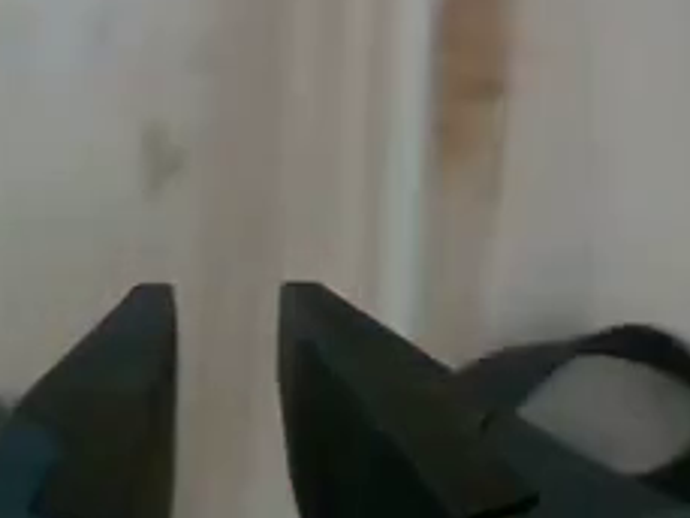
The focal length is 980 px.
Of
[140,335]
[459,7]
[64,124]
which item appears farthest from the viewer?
[459,7]

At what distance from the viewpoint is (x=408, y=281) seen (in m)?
0.188

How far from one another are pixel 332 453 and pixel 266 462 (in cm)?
9.6

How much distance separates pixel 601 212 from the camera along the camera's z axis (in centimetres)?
19.9

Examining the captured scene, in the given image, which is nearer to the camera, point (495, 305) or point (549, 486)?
point (549, 486)

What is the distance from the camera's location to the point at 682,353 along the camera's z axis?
0.202 meters

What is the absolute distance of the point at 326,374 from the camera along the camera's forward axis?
0.087 metres

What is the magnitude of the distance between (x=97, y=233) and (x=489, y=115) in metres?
0.077

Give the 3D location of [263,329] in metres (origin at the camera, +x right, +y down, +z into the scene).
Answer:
(-0.015, 0.013, 0.180)

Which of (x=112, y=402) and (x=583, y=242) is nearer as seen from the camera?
(x=112, y=402)

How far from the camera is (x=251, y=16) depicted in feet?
0.587

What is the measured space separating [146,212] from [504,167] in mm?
69

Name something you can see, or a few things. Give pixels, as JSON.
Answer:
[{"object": "black rubber band", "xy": [631, 402]}]

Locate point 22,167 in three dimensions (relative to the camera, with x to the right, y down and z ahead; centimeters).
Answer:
(-5.7, -1.6, 16.7)

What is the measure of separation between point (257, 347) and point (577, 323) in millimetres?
61

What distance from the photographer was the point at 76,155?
170 millimetres

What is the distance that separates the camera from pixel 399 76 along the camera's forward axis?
18.7 centimetres

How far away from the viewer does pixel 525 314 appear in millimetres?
195
